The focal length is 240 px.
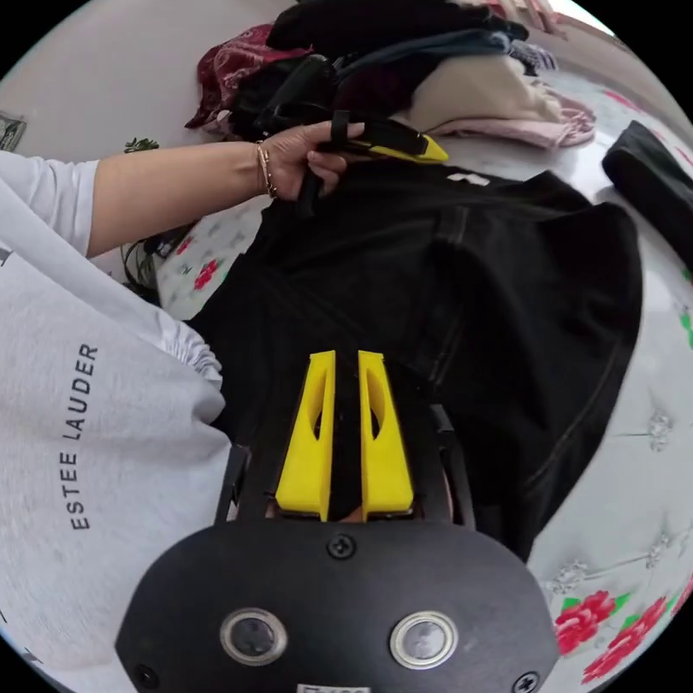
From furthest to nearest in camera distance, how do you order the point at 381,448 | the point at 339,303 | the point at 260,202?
the point at 260,202 > the point at 339,303 > the point at 381,448

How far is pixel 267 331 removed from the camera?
311 mm

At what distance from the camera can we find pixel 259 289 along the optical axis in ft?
1.162

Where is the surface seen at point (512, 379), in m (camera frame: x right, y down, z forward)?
(0.142, 0.026, 0.176)

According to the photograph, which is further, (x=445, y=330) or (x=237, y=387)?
(x=237, y=387)

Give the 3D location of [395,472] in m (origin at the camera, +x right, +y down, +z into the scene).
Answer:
(0.015, 0.037, 0.064)

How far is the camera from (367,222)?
1.011 ft

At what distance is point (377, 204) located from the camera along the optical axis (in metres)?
0.315

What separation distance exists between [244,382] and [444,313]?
0.819 feet

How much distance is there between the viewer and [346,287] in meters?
0.290

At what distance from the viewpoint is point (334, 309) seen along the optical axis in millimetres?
285

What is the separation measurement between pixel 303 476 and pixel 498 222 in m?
0.316

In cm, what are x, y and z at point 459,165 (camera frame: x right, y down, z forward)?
(18.9, -30.1, 31.0)

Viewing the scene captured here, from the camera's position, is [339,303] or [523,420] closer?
[523,420]

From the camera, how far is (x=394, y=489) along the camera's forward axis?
0.059 m

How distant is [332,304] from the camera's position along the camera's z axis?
290 millimetres

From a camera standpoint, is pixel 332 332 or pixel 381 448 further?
pixel 332 332

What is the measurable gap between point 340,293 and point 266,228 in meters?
0.235

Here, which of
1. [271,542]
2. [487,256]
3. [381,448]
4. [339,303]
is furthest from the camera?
[339,303]

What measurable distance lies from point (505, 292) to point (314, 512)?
0.781ft

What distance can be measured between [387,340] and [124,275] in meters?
1.754

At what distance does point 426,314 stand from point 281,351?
0.576 feet

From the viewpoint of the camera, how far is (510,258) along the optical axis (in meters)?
0.210
